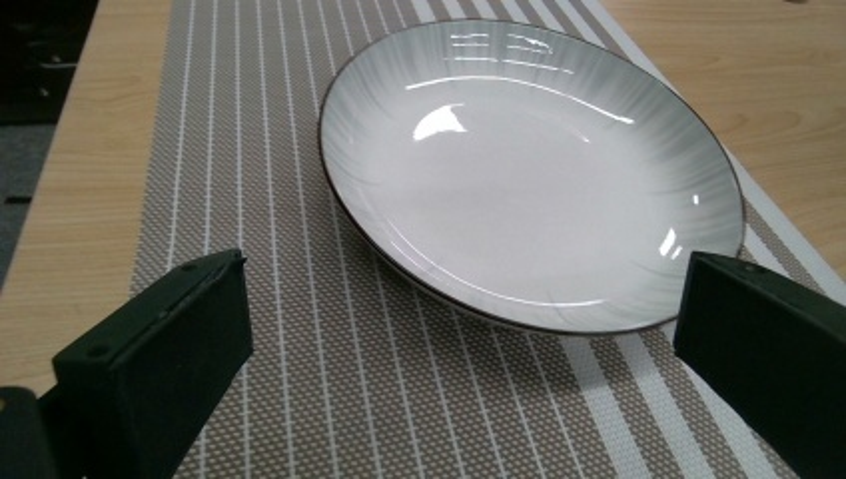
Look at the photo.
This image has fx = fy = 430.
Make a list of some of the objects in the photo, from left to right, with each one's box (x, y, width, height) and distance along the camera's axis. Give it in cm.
- gray striped placemat: [134, 0, 712, 477]; 14.9 cm
- white oval plate: [321, 20, 423, 313]; 21.3 cm

